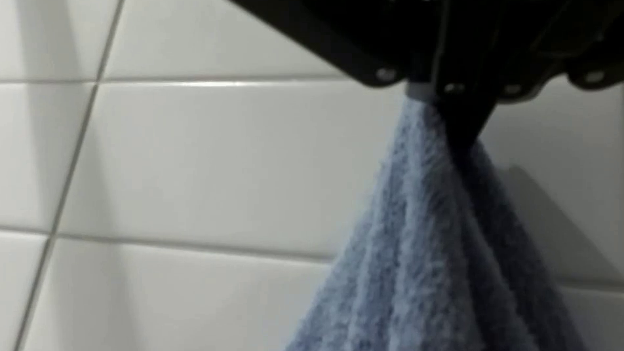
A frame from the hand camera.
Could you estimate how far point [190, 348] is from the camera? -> Its depth is about 19.4 centimeters.
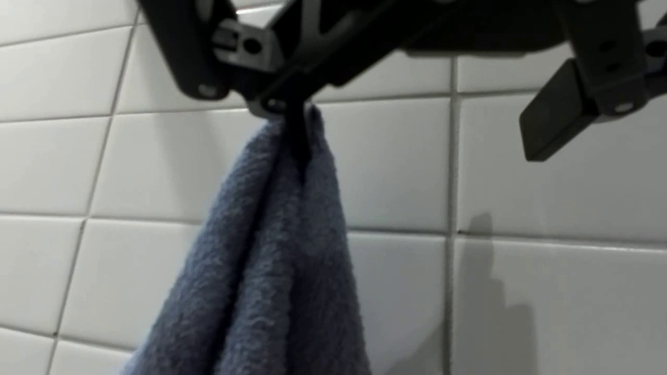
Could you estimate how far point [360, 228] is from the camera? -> Its depth is about 21.4 centimeters.
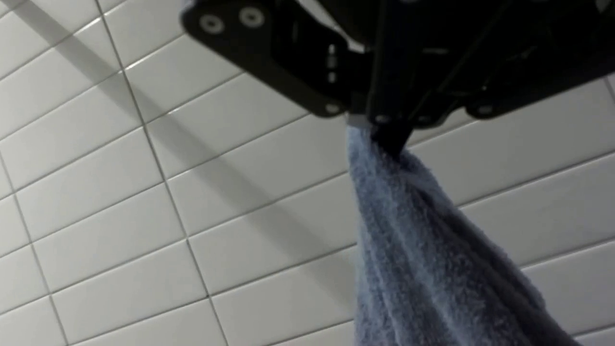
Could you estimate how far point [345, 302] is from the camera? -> Its depth is about 39.9 centimeters.
